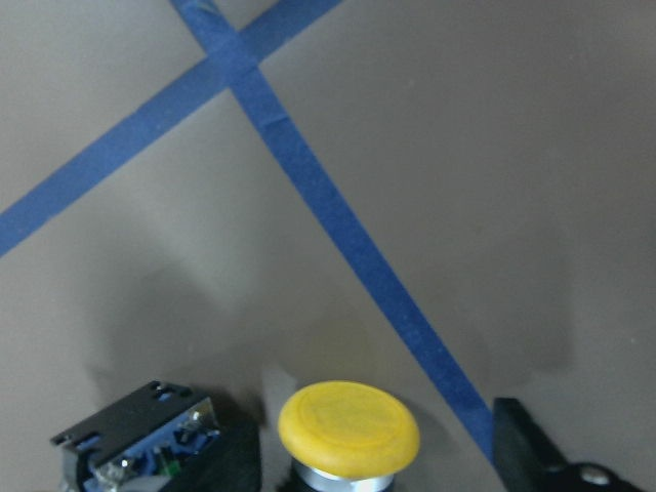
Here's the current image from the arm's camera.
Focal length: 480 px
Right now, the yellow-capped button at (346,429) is 3 cm from the gripper tips.
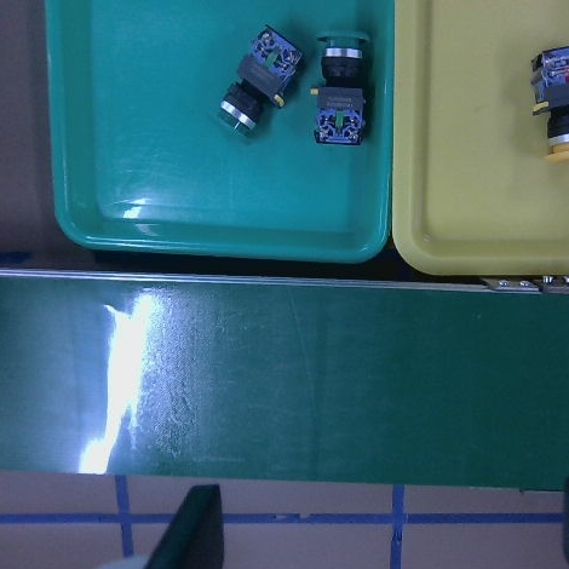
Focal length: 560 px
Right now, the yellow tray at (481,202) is 32 cm from the gripper tips.
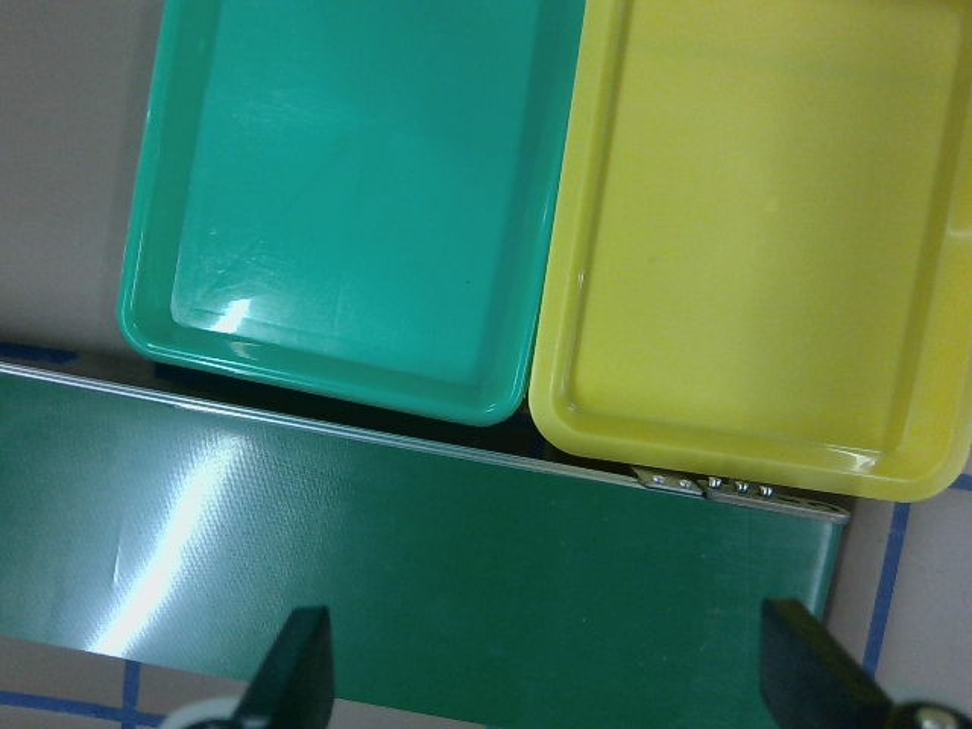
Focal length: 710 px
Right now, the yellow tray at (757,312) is 33 cm from the gripper tips.
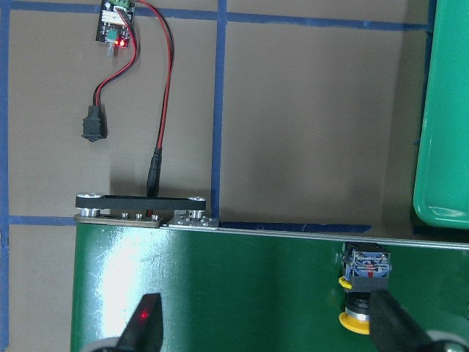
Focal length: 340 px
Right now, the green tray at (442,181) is 34 cm from the gripper tips.
